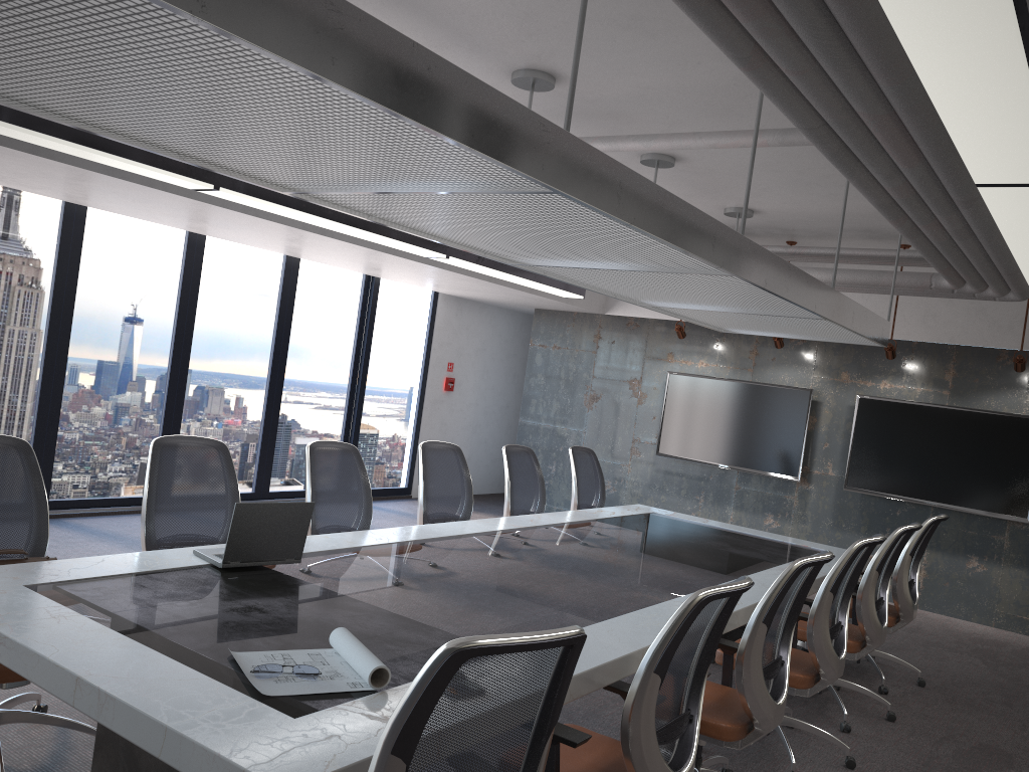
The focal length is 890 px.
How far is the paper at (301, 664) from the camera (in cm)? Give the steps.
Edge pixels: (239, 667), (378, 658)
True span ≈ 40.5 cm
Apparent span = √((378 - 239)² + (667 - 658)²) = 139 px
Depth = focal length × true span / apparent span = 890 × 40.5 / 139 = 259.3 cm
